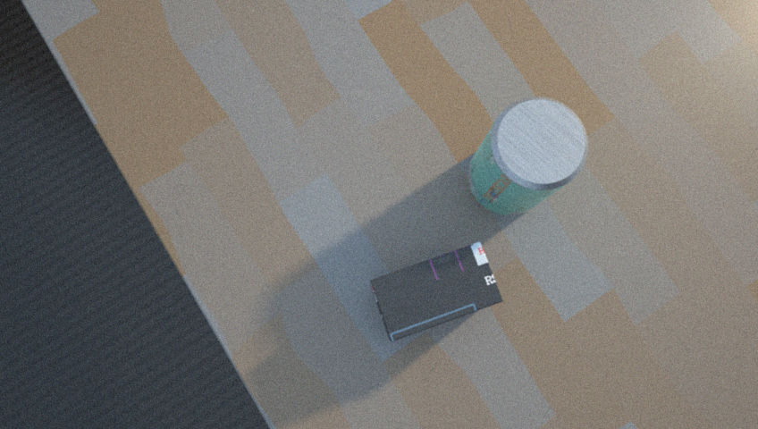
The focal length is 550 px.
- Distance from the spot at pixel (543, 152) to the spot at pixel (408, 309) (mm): 159 mm
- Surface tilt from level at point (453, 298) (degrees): 0°
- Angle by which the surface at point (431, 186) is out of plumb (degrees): 90°
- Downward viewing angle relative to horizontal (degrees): 79°
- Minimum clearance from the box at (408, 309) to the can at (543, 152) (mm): 42 mm
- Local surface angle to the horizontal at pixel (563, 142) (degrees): 0°
